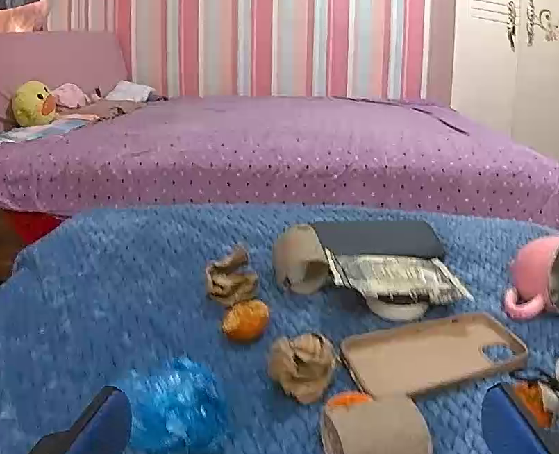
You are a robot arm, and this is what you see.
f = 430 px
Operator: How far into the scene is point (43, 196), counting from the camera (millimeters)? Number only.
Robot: 1185
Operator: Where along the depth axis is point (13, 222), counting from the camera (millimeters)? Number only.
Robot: 1223
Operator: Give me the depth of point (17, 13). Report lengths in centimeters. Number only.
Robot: 174.1
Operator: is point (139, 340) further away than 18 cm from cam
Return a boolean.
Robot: true
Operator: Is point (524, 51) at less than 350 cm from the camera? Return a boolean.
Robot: true
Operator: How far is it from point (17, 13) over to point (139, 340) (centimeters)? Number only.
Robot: 225.6
